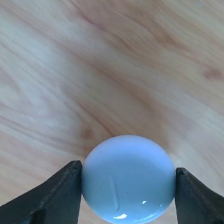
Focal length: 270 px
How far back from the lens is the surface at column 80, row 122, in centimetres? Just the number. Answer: 15.7
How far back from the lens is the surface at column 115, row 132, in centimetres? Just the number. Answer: 15.8
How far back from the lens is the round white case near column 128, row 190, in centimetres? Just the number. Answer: 12.5
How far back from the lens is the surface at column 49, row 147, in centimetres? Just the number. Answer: 16.1
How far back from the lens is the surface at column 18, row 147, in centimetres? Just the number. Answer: 16.1
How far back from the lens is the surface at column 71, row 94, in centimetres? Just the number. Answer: 15.2
